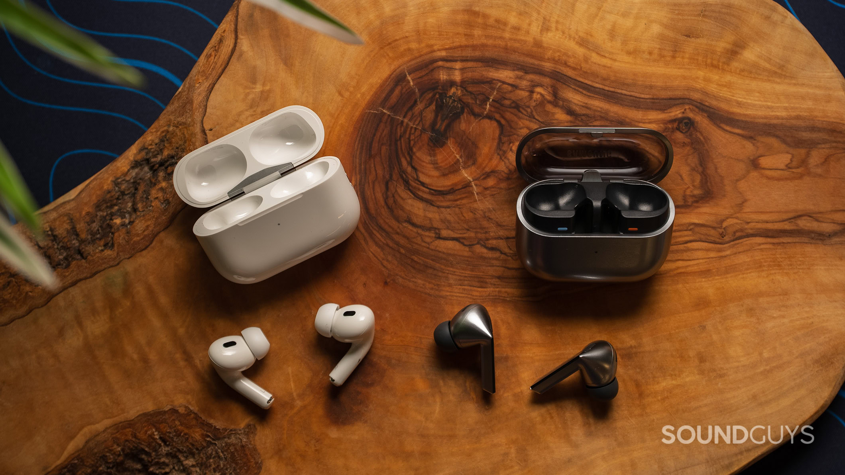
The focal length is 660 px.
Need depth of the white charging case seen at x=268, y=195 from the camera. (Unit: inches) 9.6 in
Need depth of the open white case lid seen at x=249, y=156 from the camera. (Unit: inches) 9.8 in
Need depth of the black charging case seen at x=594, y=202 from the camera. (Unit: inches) 9.2 in
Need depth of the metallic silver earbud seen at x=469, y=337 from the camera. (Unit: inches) 9.2 in
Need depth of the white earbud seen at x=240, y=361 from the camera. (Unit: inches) 9.2 in
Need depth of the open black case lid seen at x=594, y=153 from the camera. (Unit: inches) 9.9 in
